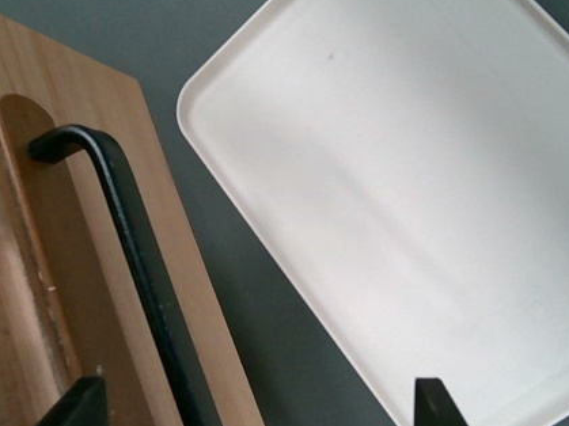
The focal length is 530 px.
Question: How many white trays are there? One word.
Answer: One

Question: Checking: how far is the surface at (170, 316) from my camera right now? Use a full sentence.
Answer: From the lens, the surface at (170, 316) is about 17.1 centimeters away.

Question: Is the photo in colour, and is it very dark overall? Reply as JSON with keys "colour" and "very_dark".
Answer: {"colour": true, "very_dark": false}

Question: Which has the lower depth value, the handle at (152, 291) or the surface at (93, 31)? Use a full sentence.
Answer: Checking the handle at (152, 291) against the surface at (93, 31), the one with less depth is the handle at (152, 291).

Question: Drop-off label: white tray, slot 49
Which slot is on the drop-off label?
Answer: Slot 49

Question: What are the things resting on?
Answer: A plain dark grey surface

